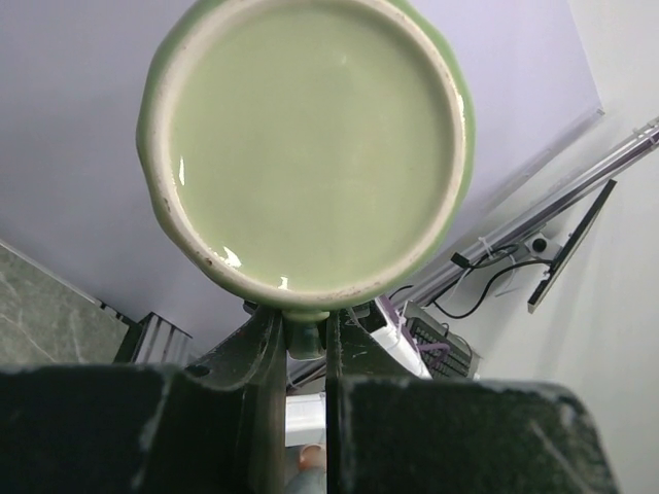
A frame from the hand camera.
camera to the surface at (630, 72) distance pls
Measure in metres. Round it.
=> 0.70 m.
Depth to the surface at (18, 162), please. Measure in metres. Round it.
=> 0.57 m.
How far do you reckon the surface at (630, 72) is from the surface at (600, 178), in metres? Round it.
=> 0.20 m.
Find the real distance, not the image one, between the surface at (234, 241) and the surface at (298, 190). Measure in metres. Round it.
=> 0.02 m.
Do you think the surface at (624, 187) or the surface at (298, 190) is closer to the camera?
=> The surface at (298, 190).
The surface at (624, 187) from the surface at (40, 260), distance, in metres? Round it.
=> 1.06 m.
